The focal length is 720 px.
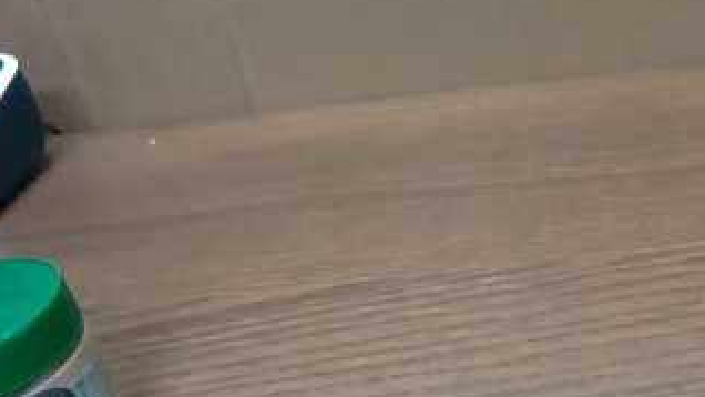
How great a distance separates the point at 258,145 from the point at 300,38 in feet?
0.324

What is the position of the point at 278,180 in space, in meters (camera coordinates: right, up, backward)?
(-0.050, 0.013, -0.531)

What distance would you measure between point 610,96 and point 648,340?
280mm

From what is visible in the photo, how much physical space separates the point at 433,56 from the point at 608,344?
0.340m

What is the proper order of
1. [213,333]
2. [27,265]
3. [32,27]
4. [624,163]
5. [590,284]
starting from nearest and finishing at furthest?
[27,265]
[590,284]
[213,333]
[624,163]
[32,27]

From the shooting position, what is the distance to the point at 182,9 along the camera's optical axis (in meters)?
0.612

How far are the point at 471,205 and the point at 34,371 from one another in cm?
26.0

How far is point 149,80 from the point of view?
65.0 centimetres

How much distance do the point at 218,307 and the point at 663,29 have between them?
41.8cm

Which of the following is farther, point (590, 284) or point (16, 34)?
point (16, 34)

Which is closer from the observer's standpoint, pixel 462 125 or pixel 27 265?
pixel 27 265

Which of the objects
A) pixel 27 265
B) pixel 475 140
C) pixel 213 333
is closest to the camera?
pixel 27 265

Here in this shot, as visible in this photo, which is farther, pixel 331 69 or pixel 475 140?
pixel 331 69

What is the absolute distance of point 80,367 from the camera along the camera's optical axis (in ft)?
1.017

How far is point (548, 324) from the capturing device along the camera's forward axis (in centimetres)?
34.7

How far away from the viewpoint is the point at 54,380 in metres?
0.298

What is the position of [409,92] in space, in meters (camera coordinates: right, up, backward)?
(0.051, 0.093, -0.625)

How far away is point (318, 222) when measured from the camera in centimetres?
47.3

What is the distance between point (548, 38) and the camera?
584 millimetres

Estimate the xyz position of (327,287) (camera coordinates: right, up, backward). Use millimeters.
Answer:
(-12, -49, -412)

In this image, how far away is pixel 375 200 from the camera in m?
0.483

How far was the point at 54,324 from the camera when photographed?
11.74 inches

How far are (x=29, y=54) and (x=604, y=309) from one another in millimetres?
528
